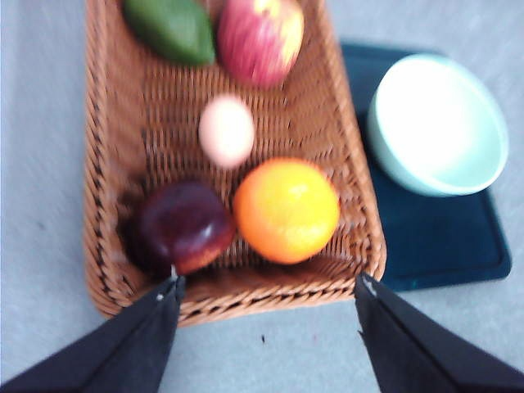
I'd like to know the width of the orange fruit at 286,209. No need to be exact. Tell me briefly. About 72 mm across.
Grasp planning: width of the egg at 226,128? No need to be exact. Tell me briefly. Maybe 42 mm.
